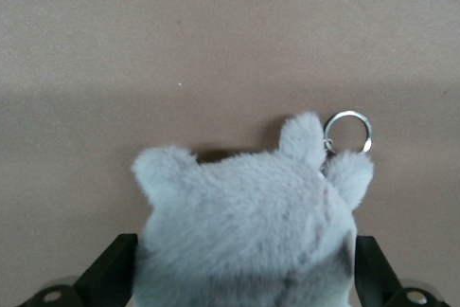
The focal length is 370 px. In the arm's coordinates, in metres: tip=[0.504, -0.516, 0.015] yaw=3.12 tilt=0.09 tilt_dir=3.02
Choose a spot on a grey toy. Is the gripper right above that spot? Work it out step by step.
Grey toy: pixel (248, 238)
Where the gripper would land: (246, 256)
Error right in the image ~ -0.001 m
Error up in the image ~ 0.024 m
Image right, in the arm's axes = (cos(yaw), sin(yaw)) = (cos(3.12), sin(3.12)) = (-1.000, 0.022)
Image up, in the arm's axes = (-sin(yaw), cos(yaw)) = (-0.022, -1.000)
Move = error right * image right + error up * image up = -0.001 * (-1.000, 0.022) + 0.024 * (-0.022, -1.000) = (0.000, -0.024) m
New position = tip + move = (0.504, -0.516) + (0.000, -0.024) = (0.504, -0.540) m
Distance to move = sqrt(0.000**2 + (-0.024)**2) = 0.024 m
Lined up (within 0.02 m)? 0.024 >= 0.02, so no
